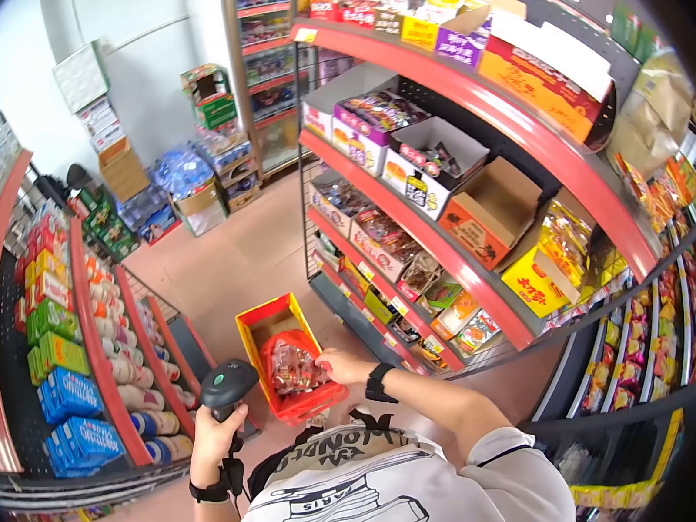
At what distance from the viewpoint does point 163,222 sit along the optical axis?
1.50 meters

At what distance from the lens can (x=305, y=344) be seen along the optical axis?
822 mm

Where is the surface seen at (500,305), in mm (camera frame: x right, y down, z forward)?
(294, 85, 447)

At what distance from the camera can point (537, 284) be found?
0.39 metres

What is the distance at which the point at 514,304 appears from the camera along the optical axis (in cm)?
43.5

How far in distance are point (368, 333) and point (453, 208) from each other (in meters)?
0.89

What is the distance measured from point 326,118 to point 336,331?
1.09m

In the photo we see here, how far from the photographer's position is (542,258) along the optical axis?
351 millimetres

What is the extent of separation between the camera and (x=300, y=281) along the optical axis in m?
1.48

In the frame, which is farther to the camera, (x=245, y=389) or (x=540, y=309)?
(x=540, y=309)

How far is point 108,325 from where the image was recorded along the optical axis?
1.563ft

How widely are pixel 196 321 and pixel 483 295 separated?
1410 mm

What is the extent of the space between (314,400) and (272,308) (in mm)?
325

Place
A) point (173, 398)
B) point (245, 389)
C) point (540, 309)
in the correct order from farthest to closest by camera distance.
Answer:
point (173, 398) → point (540, 309) → point (245, 389)

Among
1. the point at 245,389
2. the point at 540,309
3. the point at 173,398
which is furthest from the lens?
the point at 173,398

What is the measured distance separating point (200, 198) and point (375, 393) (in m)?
1.51

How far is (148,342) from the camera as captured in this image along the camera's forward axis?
616 mm

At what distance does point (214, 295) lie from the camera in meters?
1.36

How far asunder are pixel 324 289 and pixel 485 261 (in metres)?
0.99

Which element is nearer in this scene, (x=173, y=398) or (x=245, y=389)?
(x=245, y=389)

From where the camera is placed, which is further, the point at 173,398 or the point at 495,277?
the point at 173,398

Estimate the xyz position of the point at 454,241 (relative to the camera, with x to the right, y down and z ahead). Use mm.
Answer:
(209, -37, 494)

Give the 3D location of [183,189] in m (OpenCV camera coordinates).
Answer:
(-0.949, -0.418, 1.297)
